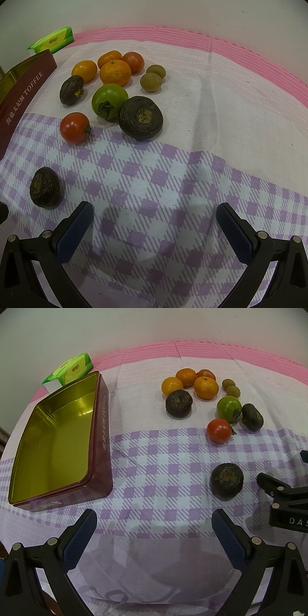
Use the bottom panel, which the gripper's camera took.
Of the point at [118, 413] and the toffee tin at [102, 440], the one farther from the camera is the point at [118, 413].
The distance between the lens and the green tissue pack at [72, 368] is 286 mm.
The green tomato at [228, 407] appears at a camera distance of 163 mm.
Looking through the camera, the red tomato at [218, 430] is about 156 mm away.
